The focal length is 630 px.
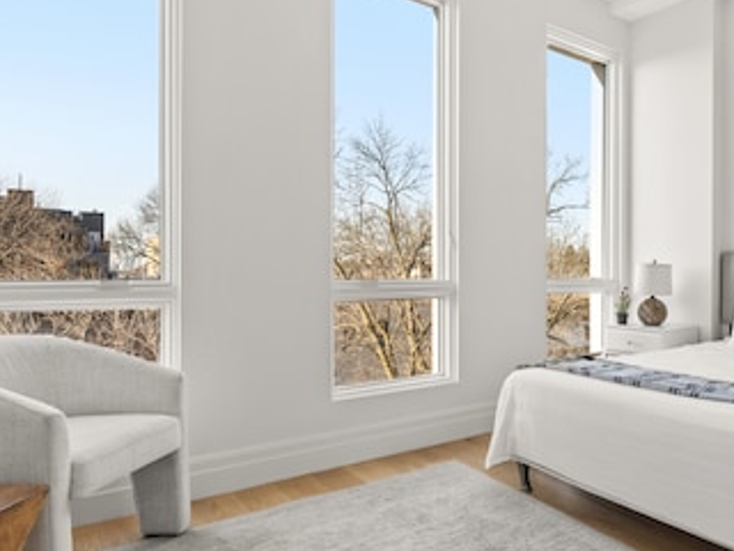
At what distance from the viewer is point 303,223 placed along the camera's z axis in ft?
11.3

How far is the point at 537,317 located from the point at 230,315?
2.13 m

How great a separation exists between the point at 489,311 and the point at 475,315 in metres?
0.12

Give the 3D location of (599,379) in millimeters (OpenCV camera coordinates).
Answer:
(1007, 450, 2531)

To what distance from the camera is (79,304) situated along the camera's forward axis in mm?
2987

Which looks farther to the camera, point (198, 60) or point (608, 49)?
point (608, 49)

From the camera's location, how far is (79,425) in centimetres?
247

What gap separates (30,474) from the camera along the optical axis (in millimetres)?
2062

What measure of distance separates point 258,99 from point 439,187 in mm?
1223

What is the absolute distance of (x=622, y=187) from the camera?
4.70 meters

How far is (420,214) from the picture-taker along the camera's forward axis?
3.94 meters

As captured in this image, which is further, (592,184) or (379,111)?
(592,184)

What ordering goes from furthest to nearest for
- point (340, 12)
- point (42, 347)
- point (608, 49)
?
point (608, 49), point (340, 12), point (42, 347)

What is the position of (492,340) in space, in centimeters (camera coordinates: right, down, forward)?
(86, 44, 408)

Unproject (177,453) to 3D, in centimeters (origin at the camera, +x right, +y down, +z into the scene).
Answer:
(-70, 70, 261)

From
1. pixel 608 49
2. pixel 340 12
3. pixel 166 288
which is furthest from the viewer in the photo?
pixel 608 49

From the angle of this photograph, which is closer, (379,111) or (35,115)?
(35,115)

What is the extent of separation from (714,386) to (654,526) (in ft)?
2.08

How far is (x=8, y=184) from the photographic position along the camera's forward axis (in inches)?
116

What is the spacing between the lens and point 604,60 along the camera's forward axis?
4.75 metres

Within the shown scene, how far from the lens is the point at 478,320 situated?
401 centimetres

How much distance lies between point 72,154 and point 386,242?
1623 mm

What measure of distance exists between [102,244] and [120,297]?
25 cm
